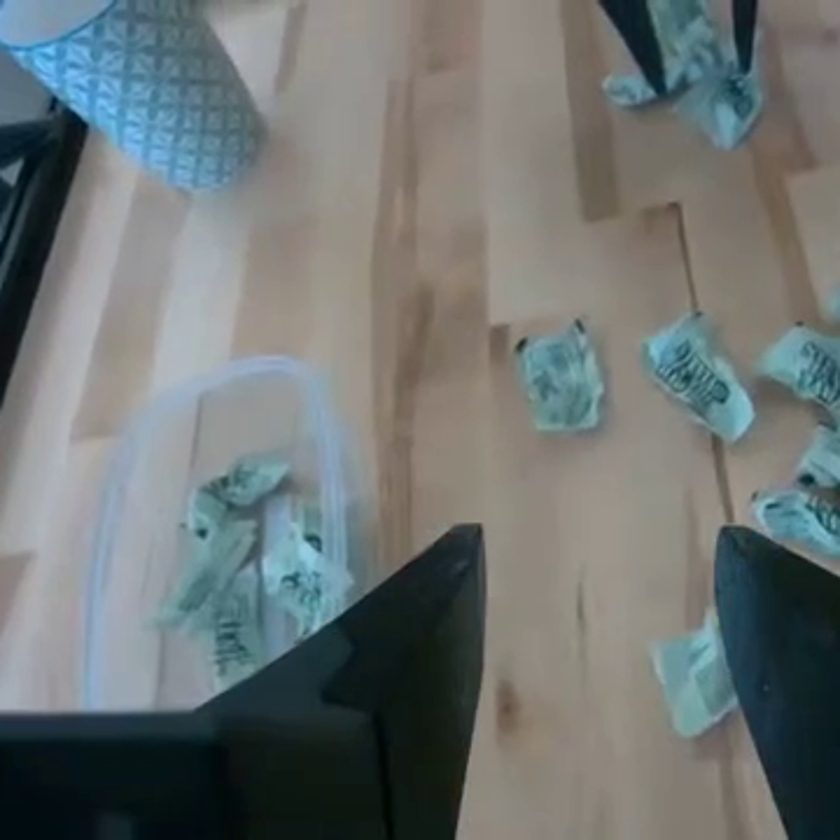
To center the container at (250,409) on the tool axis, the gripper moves 14 centimetres left and 5 centimetres down.
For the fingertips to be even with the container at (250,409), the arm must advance 23 centimetres.
